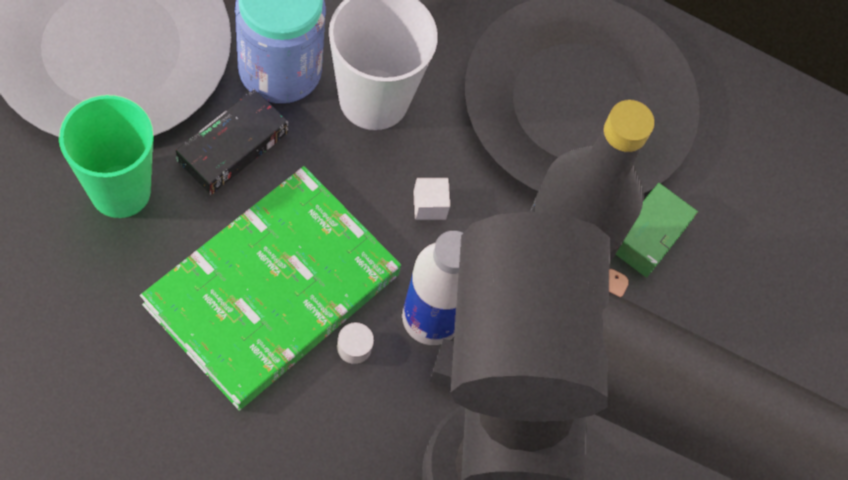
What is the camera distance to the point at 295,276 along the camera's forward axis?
3.609 ft

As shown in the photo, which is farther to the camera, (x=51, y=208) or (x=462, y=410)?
(x=51, y=208)

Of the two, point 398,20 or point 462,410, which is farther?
point 398,20

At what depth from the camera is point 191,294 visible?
108.4 cm

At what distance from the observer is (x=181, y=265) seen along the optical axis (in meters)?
1.093

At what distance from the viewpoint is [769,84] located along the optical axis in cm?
125.1

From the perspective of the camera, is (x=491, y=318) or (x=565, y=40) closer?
(x=491, y=318)

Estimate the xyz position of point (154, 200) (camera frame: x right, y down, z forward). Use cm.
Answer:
(-23.4, -3.4, 113.8)

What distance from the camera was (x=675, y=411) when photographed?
2.348ft

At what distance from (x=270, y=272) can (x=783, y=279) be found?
0.457m

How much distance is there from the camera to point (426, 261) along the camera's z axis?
3.310ft

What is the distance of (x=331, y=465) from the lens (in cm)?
106.4

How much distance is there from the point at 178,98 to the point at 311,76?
0.394ft

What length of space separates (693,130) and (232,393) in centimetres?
48.3

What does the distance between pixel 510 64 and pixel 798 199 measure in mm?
293

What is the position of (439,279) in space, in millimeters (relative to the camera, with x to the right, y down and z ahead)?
(12, 30, 1001)

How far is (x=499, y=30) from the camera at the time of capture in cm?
122.4
